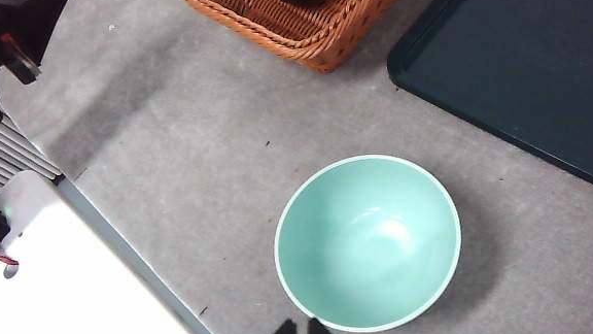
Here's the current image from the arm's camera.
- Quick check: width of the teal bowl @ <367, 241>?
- approx. 12.5cm
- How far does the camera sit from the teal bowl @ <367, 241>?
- approx. 35.3cm
